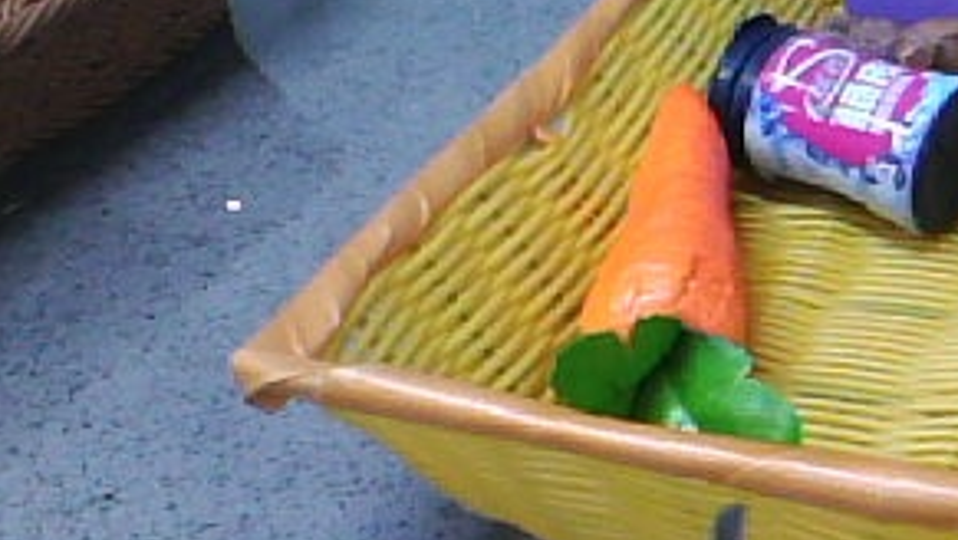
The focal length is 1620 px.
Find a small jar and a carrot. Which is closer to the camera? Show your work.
Small jar: at (824, 113), depth ~ 48.0 cm
Carrot: at (669, 265), depth ~ 39.8 cm
Comparison: 39.8 < 48.0
Answer: carrot
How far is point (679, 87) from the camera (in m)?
0.504
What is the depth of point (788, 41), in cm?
50.1
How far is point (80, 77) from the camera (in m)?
0.569
